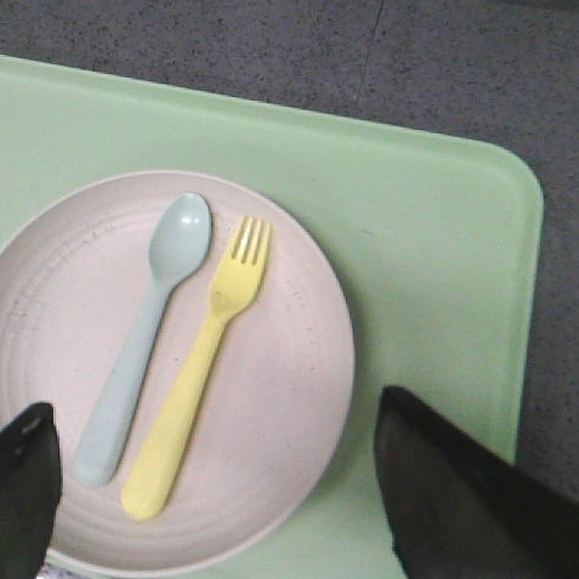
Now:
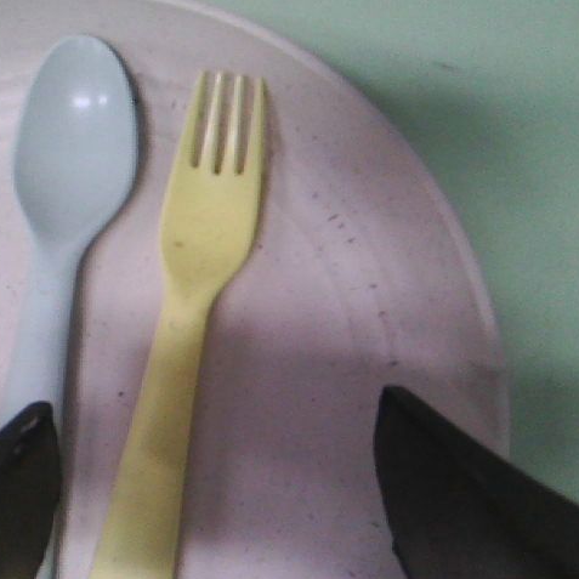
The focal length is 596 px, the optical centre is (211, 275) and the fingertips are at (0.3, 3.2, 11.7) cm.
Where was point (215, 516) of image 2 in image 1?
[210, 430]
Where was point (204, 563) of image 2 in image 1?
[199, 453]
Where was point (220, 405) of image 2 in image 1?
[223, 374]
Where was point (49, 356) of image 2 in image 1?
[147, 333]
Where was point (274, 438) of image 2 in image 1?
[247, 395]
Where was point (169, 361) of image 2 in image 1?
[202, 345]
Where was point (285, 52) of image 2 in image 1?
[280, 214]
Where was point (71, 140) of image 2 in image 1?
[178, 236]
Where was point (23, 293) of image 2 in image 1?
[141, 303]
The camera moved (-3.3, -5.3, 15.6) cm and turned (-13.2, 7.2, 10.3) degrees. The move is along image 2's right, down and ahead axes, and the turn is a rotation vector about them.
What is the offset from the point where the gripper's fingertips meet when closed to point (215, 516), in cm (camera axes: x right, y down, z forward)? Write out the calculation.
Match in image 1: (210, 430)
Lens distortion: small
Corrected for the turn = (210, 430) rotated by (13.2, -7.2, -10.3) degrees = (151, 295)
Disparity in y = 295 - 516 = -221 px
Pixels from centre = 295 - 275 = 20 px
Depth = (focal length * move down - pixels from centre * move ahead) / disparity = (596 * (-5.3) - 20 * 15.6) / (-221) = (-3158.8 - 312) / (-221) = -3470.8 / (-221) = 15.7 cm
Right of the camera = (x - centre x) * depth / focal length = (215 - 211) * 15.7 / 596 = 0.1 cm
Down from the camera = (y - centre y) * depth / focal length = (516 - 275) * 15.7 / 596 = 6.3 cm
Offset = (right, down, depth) - fingertips = (0.1, 6.3, 15.7) - (0.3, 3.2, 11.7) = (-0.2, 3.1, 4.0) cm
Between the fingers? no
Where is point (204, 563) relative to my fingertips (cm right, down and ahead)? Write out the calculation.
Match in image 1: (199, 453)
Lens distortion: small
Corrected for the turn = (199, 453) rotated by (13.2, -7.2, -10.3) degrees = (145, 318)
Disparity in y = 318 - 563 = -245 px
Pixels from centre = 318 - 275 = 43 px
Depth = (focal length * move down - pixels from centre * move ahead) / disparity = (596 * (-5.3) - 43 * 15.6) / (-245) = (-3158.8 - 670.8) / (-245) = -3829.6 / (-245) = 15.6 cm
Right of the camera = (x - centre x) * depth / focal length = (204 - 211) * 15.6 / 596 = -0.2 cm
Down from the camera = (y - centre y) * depth / focal length = (563 - 275) * 15.6 / 596 = 7.5 cm
Offset = (right, down, depth) - fingertips = (-0.2, 7.5, 15.6) - (0.3, 3.2, 11.7) = (-0.5, 4.3, 3.9) cm
Between the fingers? no
